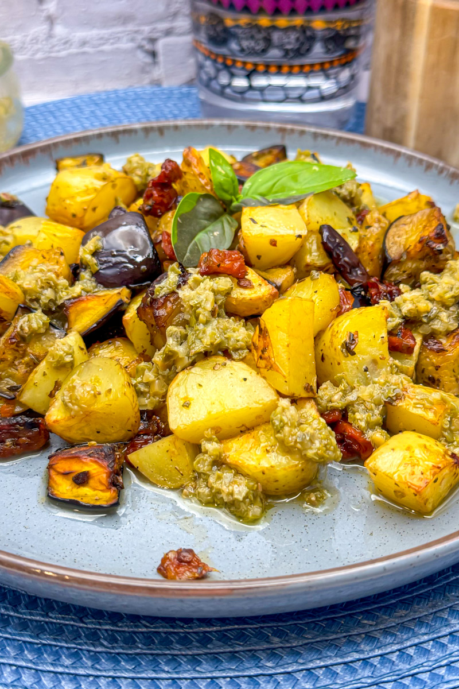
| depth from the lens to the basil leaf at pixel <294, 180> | 48.5 cm. |
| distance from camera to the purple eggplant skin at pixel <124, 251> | 46.4 cm. |
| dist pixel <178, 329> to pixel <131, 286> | 4.7 cm. |
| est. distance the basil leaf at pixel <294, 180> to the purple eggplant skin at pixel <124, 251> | 9.2 cm. |
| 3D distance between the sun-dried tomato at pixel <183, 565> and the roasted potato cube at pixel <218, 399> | 7.2 cm. |
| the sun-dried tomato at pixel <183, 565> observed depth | 38.2 cm. |
